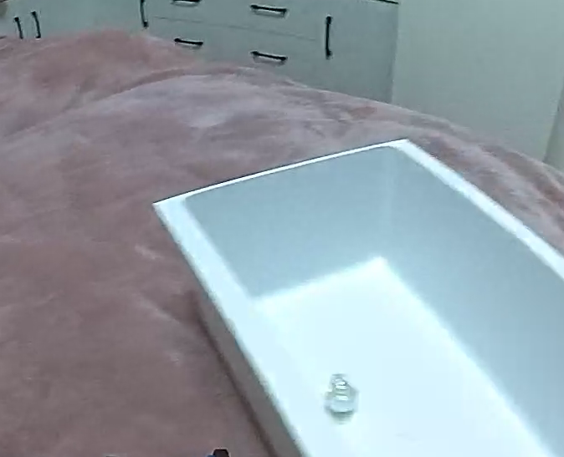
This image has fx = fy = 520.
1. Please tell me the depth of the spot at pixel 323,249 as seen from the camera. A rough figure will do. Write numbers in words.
Thirty-seven centimetres.
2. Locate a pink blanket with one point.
18,219
